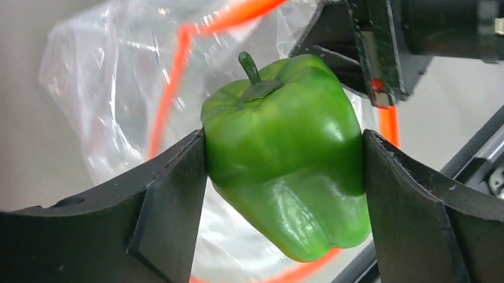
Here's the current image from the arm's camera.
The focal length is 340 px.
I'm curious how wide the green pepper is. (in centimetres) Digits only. 6.2
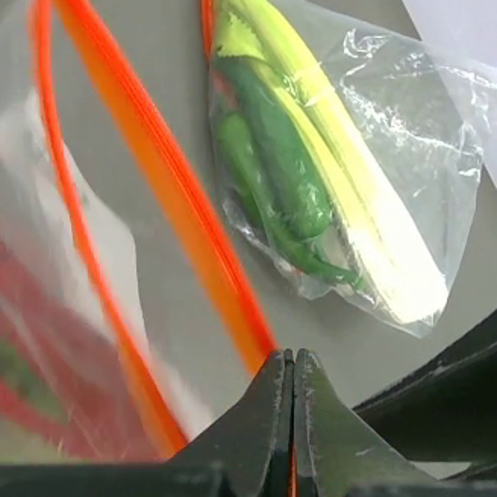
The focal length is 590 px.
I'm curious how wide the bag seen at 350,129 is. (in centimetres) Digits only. 22.4
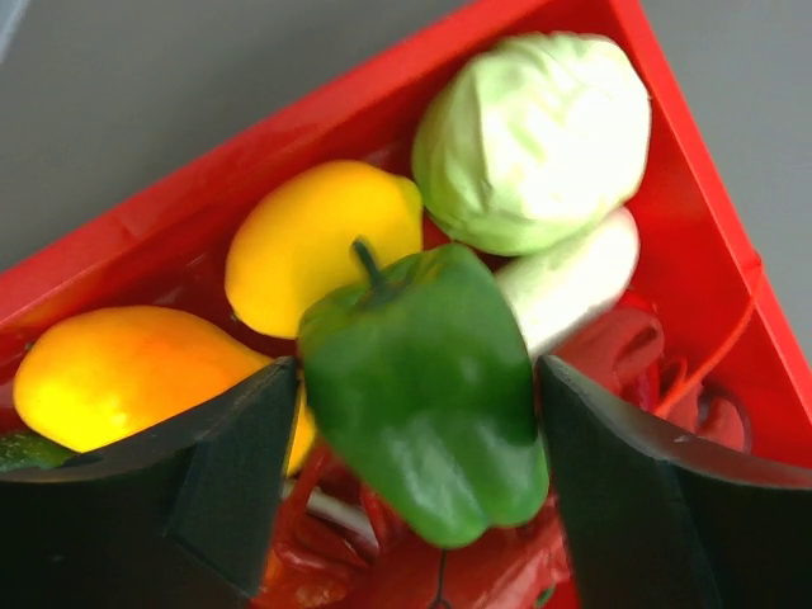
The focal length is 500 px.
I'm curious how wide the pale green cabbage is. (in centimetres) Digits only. 9.2
